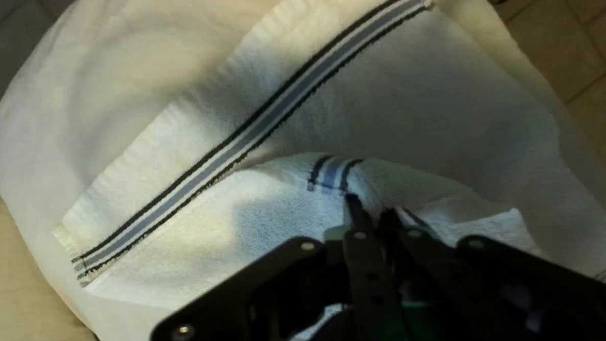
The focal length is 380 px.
Operator: Is pixel [242, 127] further away from the camera than pixel [66, 203]?
[A] Yes [B] No
Robot: B
Operator: Is pixel [551, 172] further away from the camera than pixel [25, 310]?
[A] No [B] Yes
Robot: A
Operator: Check: pixel [73, 137] nearer than 40 cm to camera?
[A] No [B] Yes
Robot: B
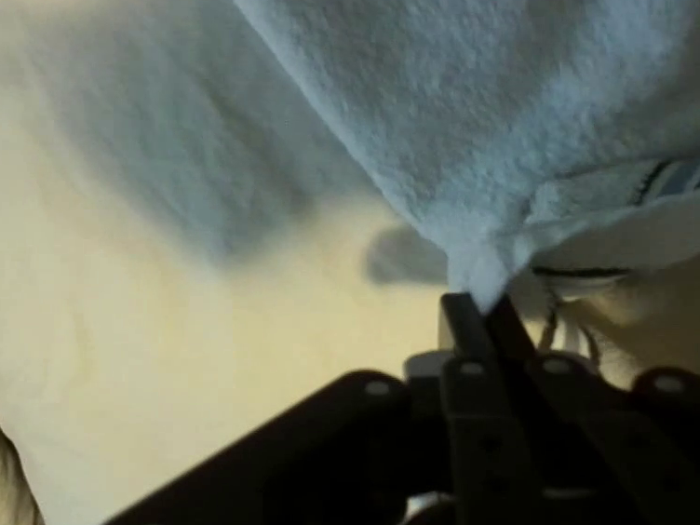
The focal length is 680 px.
Operator: Is pixel [297, 12] further away from the camera than pixel [358, 223]?
[A] Yes [B] No
Robot: B
Operator: Is pixel [76, 277] further away from the camera than pixel [396, 163]?
[A] Yes [B] No
Robot: A
Operator: Check: the towel at pixel [548, 70] nearer than 41 cm to camera?
[A] Yes [B] No
Robot: A
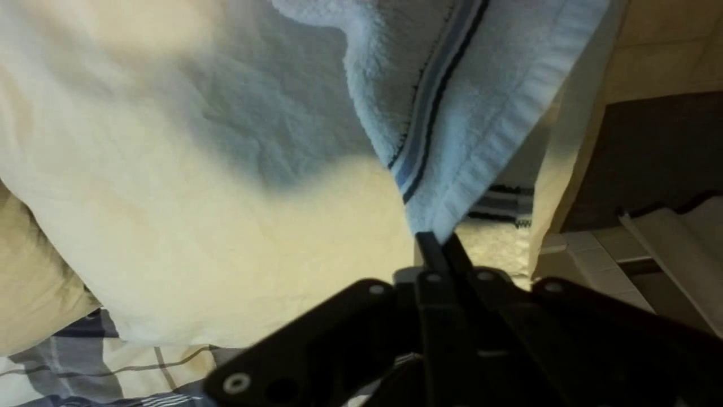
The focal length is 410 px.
Operator: Is pixel [161, 375] further away from the camera than pixel [580, 63]?
[A] No [B] Yes
Robot: B
Operator: Is pixel [211, 278] further away from the camera than pixel [674, 218]?
[A] No [B] Yes
Robot: A
Operator: Check: pixel [649, 245] nearer than 80 cm to camera?
[A] No [B] Yes
Robot: A
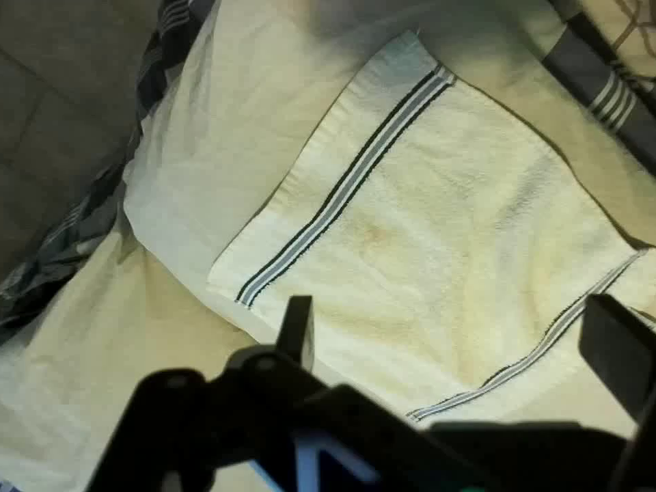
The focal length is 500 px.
Operator: Is the towel at pixel [435, 198] further away from the camera than pixel [503, 415]?
[A] Yes [B] No
Robot: B
Operator: Is pixel [100, 349] further away from the camera than pixel [391, 231]?
[A] Yes [B] No
Robot: A
Operator: Check: pixel [15, 100] nearer than 400 cm to camera?
[A] No [B] Yes
Robot: B
